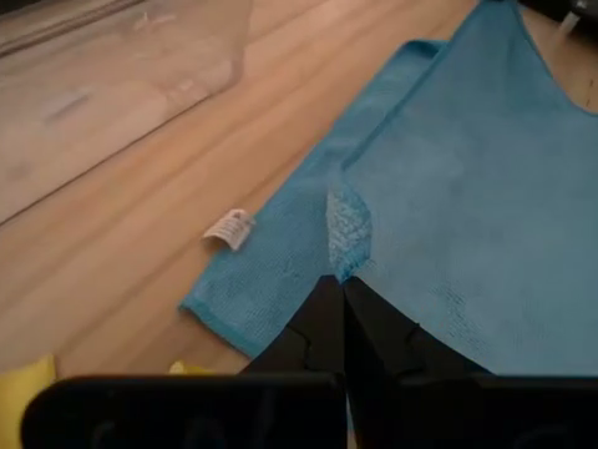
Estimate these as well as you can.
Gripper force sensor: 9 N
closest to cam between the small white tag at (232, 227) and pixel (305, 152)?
the small white tag at (232, 227)

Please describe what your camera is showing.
A black gripper is at a blue cloth with a small white tag, lying on a wooden surface beside a clear plastic container, with bits of something yellow at the lower left.

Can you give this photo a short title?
Gripper pinching a cloth

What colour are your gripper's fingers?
Black

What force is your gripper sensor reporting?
9 N

